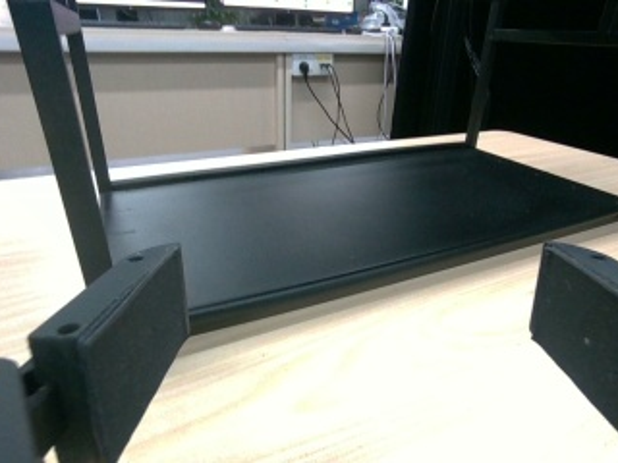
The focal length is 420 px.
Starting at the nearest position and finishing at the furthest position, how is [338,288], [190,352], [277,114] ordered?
[190,352]
[338,288]
[277,114]

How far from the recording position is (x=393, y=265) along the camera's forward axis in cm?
26.2

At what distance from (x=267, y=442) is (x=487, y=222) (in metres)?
0.26

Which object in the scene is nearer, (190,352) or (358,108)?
(190,352)

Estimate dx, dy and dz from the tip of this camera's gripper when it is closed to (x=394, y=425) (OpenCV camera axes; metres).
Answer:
(0.021, 0.072, 0.057)

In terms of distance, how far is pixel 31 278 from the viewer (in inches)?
10.82

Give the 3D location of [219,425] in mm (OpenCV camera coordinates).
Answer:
(-36, 79, 170)

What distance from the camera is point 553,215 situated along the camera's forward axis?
35.8 cm

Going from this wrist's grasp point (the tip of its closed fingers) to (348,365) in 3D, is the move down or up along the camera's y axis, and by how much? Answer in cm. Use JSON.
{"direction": "down", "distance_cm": 5.7}

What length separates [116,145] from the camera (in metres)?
1.43

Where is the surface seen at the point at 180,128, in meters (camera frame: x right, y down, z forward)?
(-0.444, -0.359, 1.475)

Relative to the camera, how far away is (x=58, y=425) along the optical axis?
0.06m

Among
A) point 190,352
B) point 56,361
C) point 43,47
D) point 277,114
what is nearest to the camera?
point 56,361

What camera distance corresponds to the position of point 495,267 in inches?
11.36

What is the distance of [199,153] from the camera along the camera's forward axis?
1.54 metres

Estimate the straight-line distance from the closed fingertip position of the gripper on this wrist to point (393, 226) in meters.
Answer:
0.22

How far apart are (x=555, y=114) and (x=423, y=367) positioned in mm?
1151

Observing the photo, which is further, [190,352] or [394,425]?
[190,352]

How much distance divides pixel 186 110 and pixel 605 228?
4.457 ft

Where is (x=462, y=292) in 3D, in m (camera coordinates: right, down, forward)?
(0.097, 0.038, 0.260)

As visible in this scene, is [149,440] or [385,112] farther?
[385,112]

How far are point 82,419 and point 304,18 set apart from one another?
211.7cm

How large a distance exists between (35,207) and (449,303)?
14.01 inches

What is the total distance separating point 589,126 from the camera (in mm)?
1014

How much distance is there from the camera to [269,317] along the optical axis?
23.5cm

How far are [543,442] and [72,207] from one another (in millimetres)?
212

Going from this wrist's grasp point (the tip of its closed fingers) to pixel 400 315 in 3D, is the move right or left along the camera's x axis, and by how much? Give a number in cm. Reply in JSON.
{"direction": "right", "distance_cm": 3.8}
